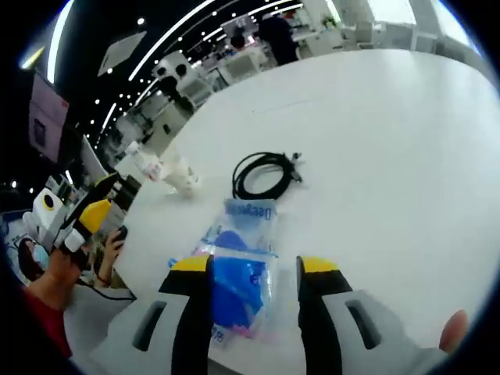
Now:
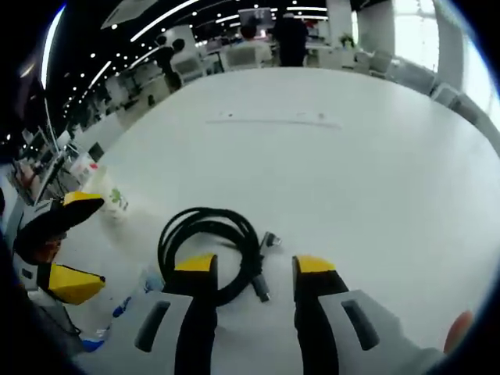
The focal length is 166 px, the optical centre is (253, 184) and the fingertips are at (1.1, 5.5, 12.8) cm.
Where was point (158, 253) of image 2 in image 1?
[232, 188]
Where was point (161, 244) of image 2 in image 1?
[234, 180]
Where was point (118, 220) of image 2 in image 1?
[192, 191]
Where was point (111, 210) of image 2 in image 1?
[187, 182]
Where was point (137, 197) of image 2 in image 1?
[203, 174]
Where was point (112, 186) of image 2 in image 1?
[187, 166]
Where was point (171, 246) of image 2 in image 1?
[240, 179]
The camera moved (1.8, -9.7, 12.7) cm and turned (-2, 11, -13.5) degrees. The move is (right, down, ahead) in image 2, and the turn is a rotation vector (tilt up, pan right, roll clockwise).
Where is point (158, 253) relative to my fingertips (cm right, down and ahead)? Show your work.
Match in image 1: (232, 188)
Lens distortion: too large to triangulate
Depth ≈ 15.3 cm
Right of the camera ≈ -10.6 cm
Down from the camera ≈ 7.7 cm
Offset = (right, down, depth) − fingertips = (-10.6, 7.7, 15.3) − (1.1, 5.5, 12.8) = (-11.7, 2.2, 2.5) cm
Between the fingers? no
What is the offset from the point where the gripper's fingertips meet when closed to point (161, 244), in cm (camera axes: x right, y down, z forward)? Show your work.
Match in image 1: (234, 180)
Lens distortion: too large to triangulate
Depth ≈ 16.2 cm
Right of the camera ≈ -10.7 cm
Down from the camera ≈ 7.0 cm
Offset = (right, down, depth) − fingertips = (-10.7, 7.0, 16.2) − (1.1, 5.5, 12.8) = (-11.8, 1.5, 3.4) cm
Between the fingers? no
